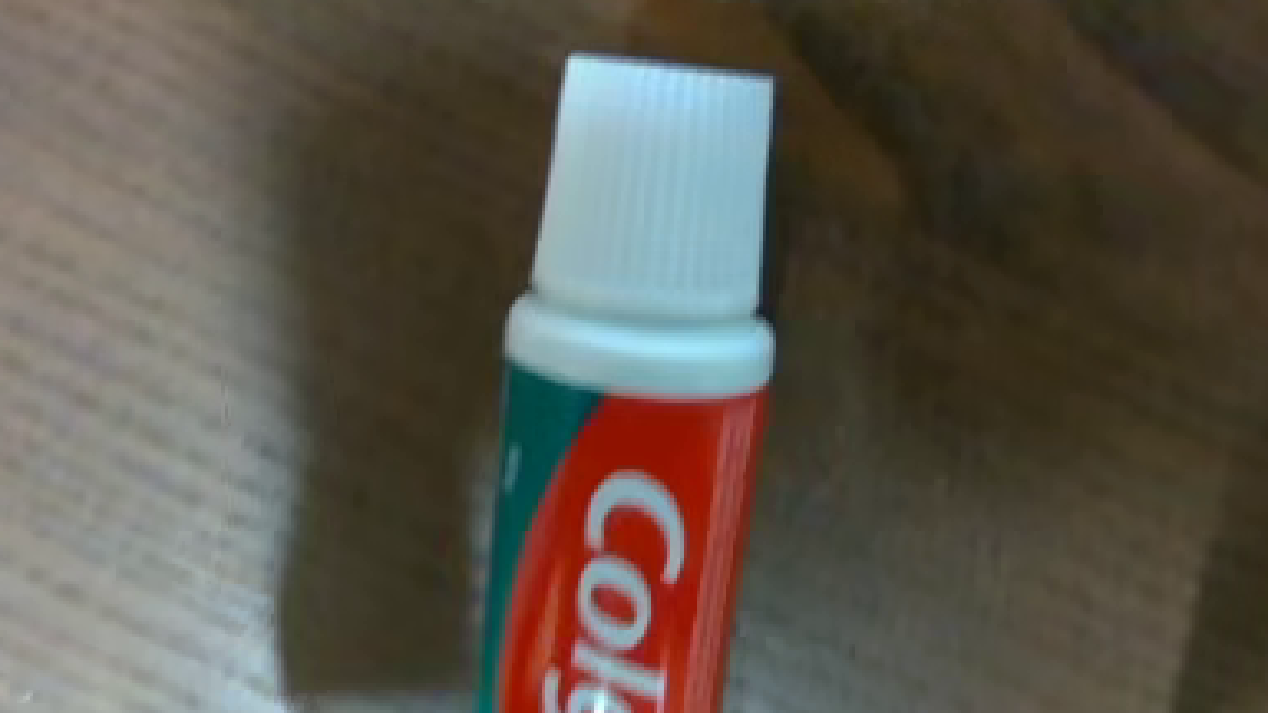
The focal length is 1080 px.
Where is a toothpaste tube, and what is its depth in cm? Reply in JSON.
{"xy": [638, 344], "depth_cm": 7.9}
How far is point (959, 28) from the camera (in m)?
0.090
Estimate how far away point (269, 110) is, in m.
0.097
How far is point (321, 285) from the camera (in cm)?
10.1
